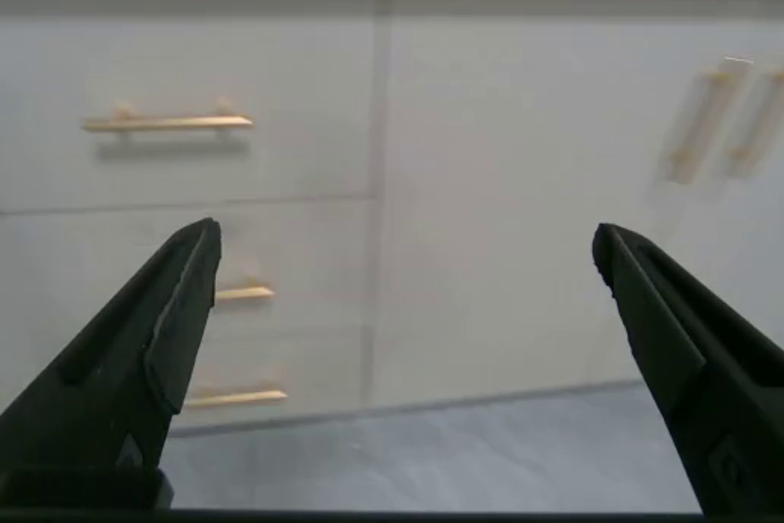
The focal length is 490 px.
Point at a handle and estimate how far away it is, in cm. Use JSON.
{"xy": [727, 79], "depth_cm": 54.5}
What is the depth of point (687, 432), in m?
0.093
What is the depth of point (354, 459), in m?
0.896
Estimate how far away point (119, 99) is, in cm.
45.6
